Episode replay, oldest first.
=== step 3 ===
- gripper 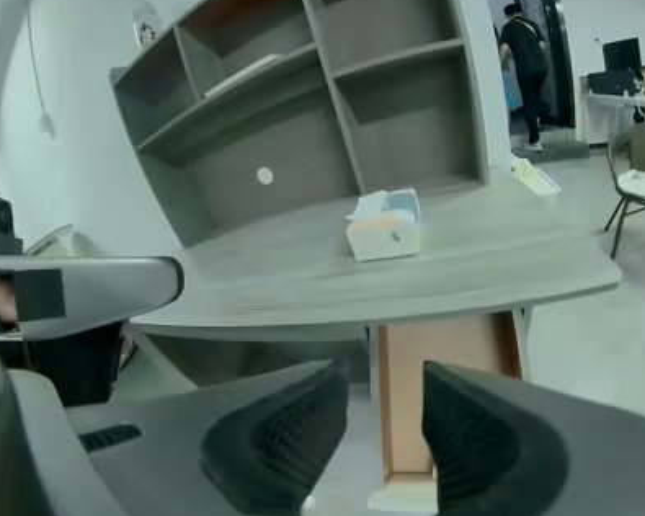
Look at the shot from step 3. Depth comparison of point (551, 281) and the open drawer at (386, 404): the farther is the open drawer at (386, 404).
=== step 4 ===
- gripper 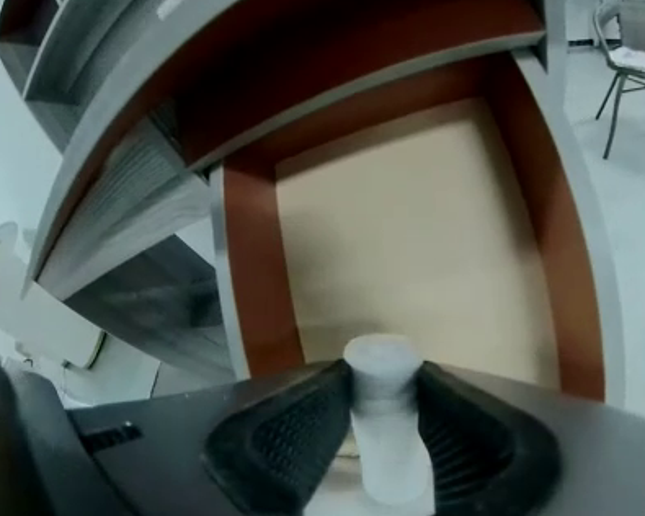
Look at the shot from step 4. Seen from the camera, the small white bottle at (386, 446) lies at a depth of 3.9 inches.
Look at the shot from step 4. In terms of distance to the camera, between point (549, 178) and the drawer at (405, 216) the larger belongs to the drawer at (405, 216).
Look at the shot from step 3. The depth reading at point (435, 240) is 12.0 inches.
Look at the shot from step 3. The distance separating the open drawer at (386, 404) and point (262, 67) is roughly 23.9 inches.
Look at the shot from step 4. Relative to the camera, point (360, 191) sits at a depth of 6.5 inches.
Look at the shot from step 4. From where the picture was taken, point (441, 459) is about 2.8 inches away.
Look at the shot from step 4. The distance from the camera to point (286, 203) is 7.4 inches.
